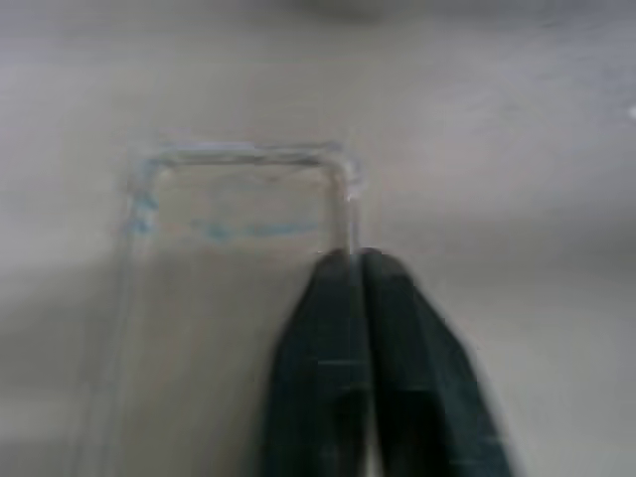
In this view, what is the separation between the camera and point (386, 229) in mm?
102

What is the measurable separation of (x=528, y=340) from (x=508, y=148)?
0.057 m

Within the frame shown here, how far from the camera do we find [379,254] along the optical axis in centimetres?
9.4

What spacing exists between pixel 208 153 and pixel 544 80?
4.34 inches

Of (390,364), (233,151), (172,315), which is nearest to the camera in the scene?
(390,364)

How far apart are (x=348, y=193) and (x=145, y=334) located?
0.201 feet

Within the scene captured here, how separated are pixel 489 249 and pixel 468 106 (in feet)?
0.162

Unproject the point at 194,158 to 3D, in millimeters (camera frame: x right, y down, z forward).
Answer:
(-35, -23, 110)

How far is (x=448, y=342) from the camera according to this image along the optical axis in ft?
0.218

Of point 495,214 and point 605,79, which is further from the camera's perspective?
point 605,79

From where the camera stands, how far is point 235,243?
10.0cm

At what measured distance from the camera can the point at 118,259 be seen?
0.317 ft

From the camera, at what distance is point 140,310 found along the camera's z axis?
0.300 ft

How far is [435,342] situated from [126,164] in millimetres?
94

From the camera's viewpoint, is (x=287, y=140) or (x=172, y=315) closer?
(x=172, y=315)

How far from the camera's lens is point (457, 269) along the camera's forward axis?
0.318 ft

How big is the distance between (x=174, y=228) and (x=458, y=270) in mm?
73

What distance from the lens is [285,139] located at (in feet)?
0.372

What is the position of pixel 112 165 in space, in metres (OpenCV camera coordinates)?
(-0.058, -0.021, 0.109)

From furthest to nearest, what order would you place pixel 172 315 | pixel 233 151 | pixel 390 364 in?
1. pixel 233 151
2. pixel 172 315
3. pixel 390 364

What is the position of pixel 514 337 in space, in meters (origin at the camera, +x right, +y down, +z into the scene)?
(0.045, 0.022, 0.089)

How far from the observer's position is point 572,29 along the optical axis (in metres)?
0.138
